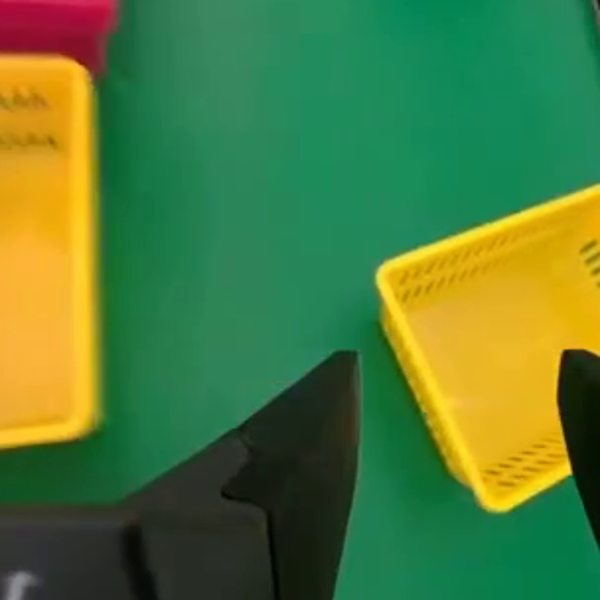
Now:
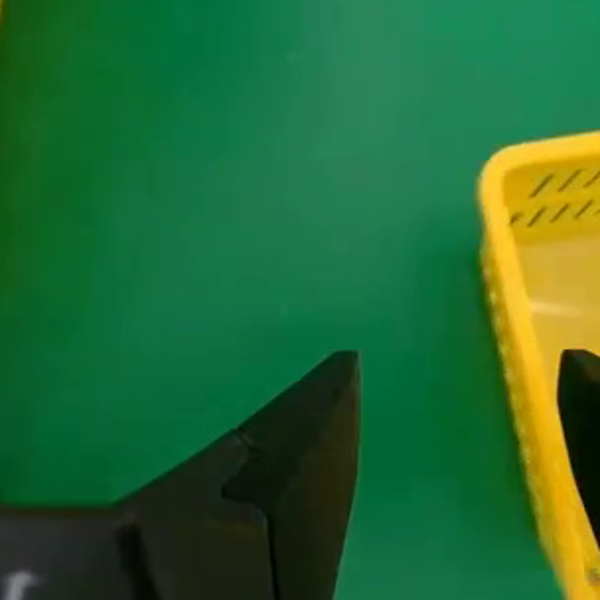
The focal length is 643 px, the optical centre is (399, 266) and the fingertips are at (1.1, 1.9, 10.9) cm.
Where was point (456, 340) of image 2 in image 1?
[378, 378]
